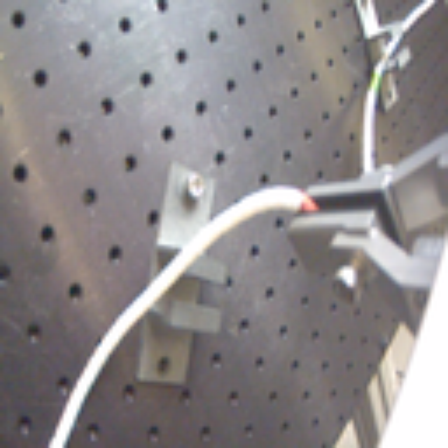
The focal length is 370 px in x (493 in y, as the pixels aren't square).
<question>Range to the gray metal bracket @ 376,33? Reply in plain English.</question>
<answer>It's 30.0 cm away.</answer>
